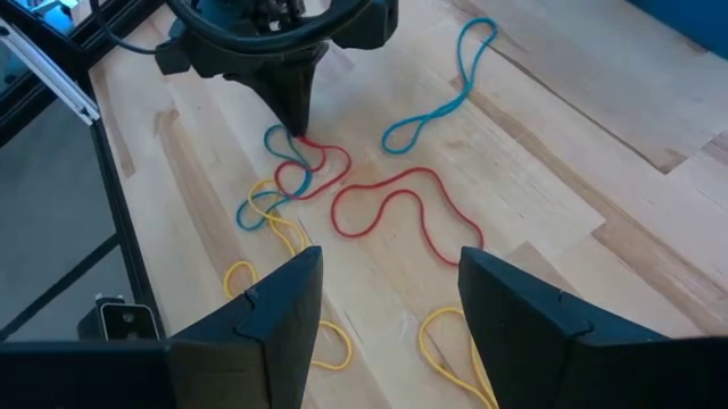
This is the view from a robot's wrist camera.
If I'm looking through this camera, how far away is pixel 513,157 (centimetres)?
26.2 cm.
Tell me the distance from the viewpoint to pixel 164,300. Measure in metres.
0.327 m.
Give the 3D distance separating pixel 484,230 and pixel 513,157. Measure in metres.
0.057 m.
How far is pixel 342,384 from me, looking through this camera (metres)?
0.248 m.
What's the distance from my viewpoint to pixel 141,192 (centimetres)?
38.8 cm.
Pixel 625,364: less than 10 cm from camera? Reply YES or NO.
YES.
